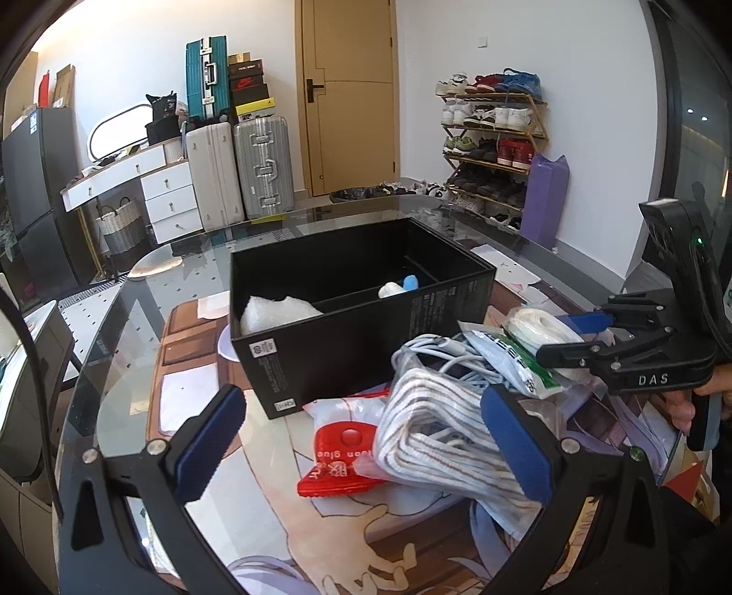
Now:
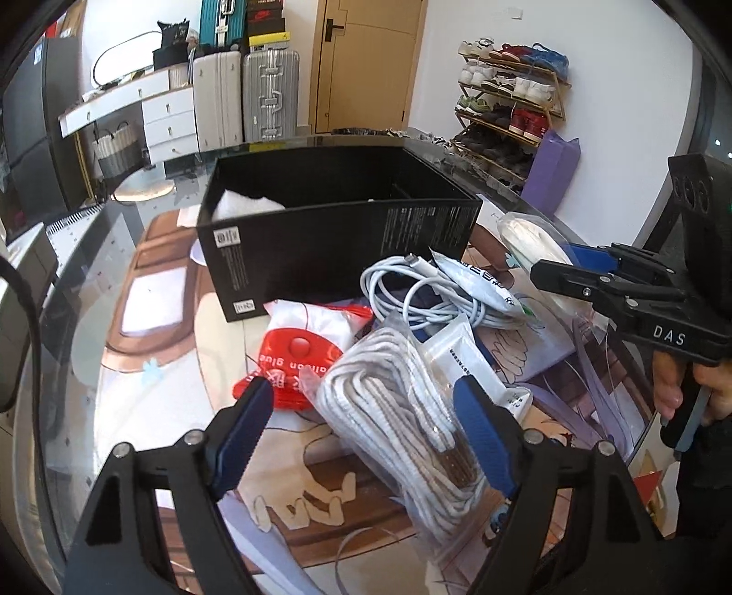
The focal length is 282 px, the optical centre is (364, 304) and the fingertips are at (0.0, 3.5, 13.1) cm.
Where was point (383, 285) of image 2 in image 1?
[414, 362]
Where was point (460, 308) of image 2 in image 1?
[488, 379]
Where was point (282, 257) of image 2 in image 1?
[317, 358]
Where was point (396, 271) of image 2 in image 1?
[426, 353]
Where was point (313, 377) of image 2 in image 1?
[370, 460]
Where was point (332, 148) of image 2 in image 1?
[340, 230]
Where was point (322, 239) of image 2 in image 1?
[353, 336]
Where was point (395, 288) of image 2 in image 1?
[427, 366]
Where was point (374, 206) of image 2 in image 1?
[398, 299]
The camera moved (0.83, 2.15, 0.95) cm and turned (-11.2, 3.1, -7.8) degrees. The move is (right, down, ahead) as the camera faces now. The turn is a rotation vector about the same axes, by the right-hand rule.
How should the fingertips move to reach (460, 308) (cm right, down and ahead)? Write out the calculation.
In image 1: (488, 379)
Lens distortion: too large to triangulate
Depth by eye ≈ 16.2 cm
Right of the camera ≈ 5.7 cm
Down from the camera ≈ 0.2 cm
Offset = (right, down, depth) − fingertips = (5.7, 0.2, 16.2) − (0.0, 3.5, 13.1) = (5.7, -3.3, 3.1) cm
Is that point where the fingertips would close? no
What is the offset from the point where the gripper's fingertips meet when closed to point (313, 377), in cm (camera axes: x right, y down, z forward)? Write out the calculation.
In image 1: (370, 460)
Lens distortion: too large to triangulate
Depth by eye ≈ 12.5 cm
Right of the camera ≈ -2.4 cm
Down from the camera ≈ 3.4 cm
Offset = (right, down, depth) − fingertips = (-2.4, 3.4, 12.5) − (0.0, 3.5, 13.1) = (-2.4, -0.1, -0.6) cm
Is that point where the fingertips would close? maybe
